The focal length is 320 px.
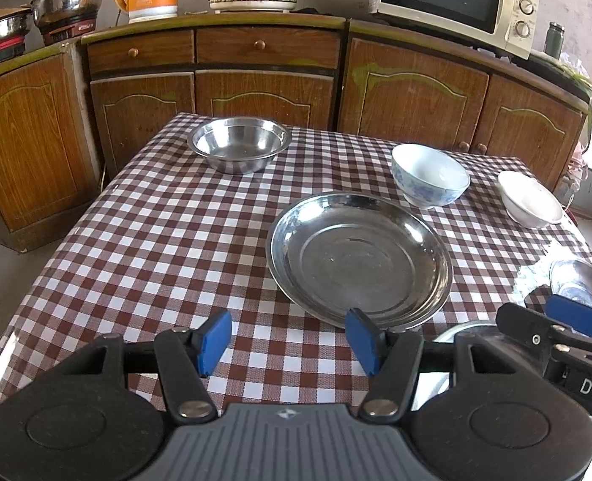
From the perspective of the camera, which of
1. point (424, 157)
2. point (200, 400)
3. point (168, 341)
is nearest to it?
point (200, 400)

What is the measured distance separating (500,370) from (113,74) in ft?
3.350

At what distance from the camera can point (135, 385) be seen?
0.225 meters

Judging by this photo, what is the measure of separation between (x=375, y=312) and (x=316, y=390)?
104 millimetres

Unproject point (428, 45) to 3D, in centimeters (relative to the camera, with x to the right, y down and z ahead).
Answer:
(31.5, -46.1, 59.0)

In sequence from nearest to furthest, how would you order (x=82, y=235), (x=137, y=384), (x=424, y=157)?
(x=137, y=384) → (x=82, y=235) → (x=424, y=157)

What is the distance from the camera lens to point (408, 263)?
0.364 meters

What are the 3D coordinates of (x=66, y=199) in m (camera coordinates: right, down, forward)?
(-0.798, -0.146, 0.878)

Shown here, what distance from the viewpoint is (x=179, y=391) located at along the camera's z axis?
0.063 meters

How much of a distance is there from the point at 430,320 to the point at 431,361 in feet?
0.792

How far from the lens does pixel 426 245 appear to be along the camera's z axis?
1.193 feet

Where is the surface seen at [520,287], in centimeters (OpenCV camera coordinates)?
(30.5, 6.3, 34.3)

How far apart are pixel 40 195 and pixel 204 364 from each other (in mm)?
1111

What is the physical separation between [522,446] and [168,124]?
713 mm

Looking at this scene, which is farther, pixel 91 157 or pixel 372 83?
pixel 91 157

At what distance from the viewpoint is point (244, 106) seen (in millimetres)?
769

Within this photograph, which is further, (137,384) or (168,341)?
(137,384)

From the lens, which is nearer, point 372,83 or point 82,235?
point 82,235

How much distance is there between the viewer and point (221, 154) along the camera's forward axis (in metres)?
0.503

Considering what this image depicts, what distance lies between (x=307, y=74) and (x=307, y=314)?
0.627m

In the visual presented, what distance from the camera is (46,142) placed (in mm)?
726

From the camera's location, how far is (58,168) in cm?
80.4

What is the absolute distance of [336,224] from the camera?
398mm
